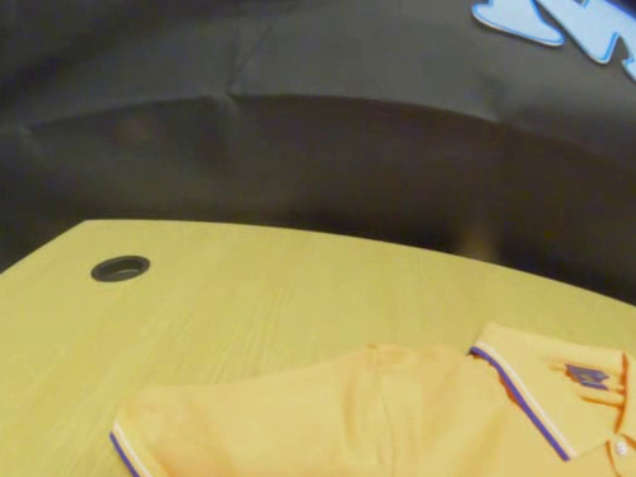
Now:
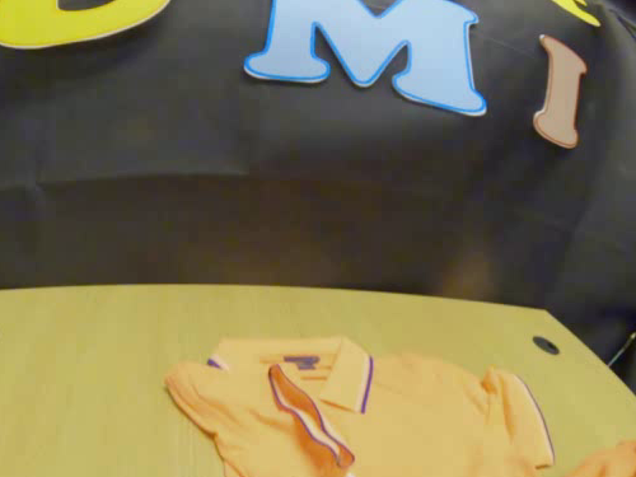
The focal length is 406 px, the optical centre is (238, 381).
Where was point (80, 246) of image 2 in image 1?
[277, 178]
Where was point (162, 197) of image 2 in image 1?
[393, 131]
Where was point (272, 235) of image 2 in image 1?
[523, 206]
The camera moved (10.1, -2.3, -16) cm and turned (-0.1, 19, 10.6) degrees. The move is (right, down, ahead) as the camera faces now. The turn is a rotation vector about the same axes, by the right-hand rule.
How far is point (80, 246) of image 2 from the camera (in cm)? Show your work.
Match in image 1: (277, 178)
Lens distortion: too large to triangulate
Estimated depth ≈ 56.1 cm
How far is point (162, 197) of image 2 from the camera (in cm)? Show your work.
Match in image 1: (393, 131)
Lens distortion: too large to triangulate
Estimated depth ≈ 52.9 cm
